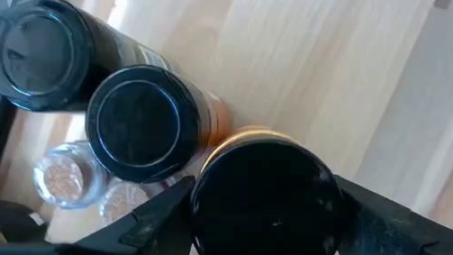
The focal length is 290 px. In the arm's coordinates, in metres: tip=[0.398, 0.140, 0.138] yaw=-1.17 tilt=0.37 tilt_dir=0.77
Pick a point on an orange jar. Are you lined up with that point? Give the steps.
Orange jar: pixel (266, 212)
Spot straight below the gripper: (262, 188)
Offset right in the image: about 0.002 m
Offset up in the image: about -0.002 m
Image right, in the arm's axes = (cos(yaw), sin(yaw)) = (cos(-1.17), sin(-1.17)) = (0.390, -0.921)
Image up, in the arm's axes = (-sin(yaw), cos(yaw)) = (0.921, 0.390)
Move = offset right * image right + offset up * image up = 0.002 * (0.390, -0.921) + (-0.002) * (0.921, 0.390) = (-0.001, -0.003) m
New position = tip + move = (0.398, 0.140) + (-0.001, -0.003) = (0.397, 0.137) m
Distance to move = sqrt((-0.001)^2 + (-0.003)^2) = 0.003 m
Lined up (within 0.02 m)? 0.003 < 0.02, so yes
